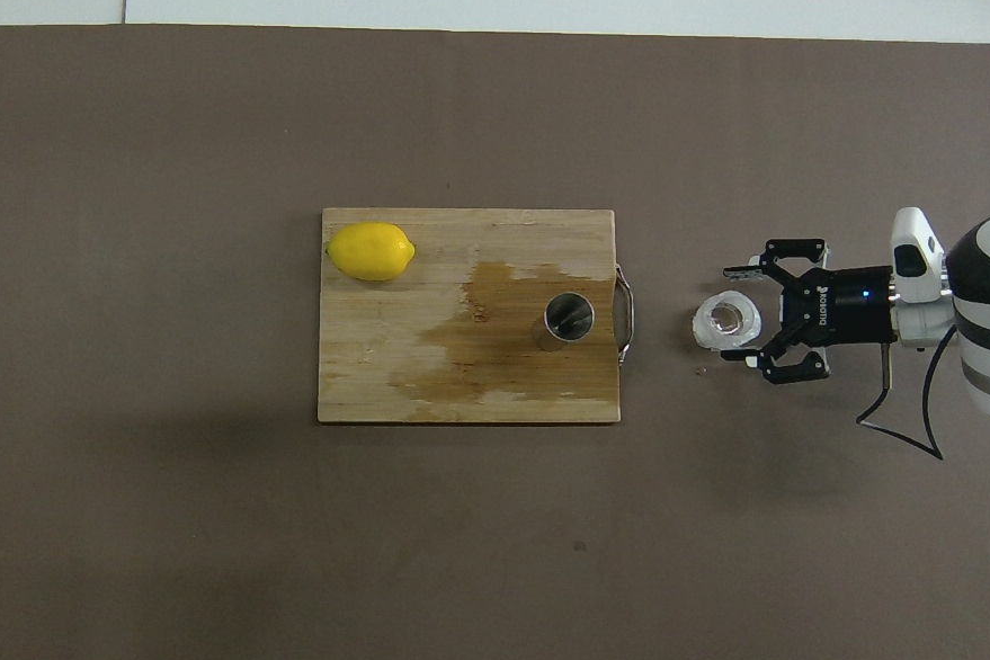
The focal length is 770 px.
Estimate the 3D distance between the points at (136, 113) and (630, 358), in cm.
64.2
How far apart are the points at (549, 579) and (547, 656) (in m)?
0.079
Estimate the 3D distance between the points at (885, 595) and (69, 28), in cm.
114.6
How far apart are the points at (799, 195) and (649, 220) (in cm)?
17.9
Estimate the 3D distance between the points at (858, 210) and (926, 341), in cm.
23.8
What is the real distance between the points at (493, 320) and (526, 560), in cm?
26.7
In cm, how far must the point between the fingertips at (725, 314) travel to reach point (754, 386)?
9.6
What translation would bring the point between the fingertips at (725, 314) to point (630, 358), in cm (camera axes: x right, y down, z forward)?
-10.0, 4.9, 2.3
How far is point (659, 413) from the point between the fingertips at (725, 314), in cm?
13.2
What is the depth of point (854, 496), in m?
0.858
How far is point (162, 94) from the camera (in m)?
0.920
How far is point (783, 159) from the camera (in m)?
0.913
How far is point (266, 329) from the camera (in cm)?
88.4
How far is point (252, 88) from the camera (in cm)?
92.3
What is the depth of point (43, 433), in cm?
85.4
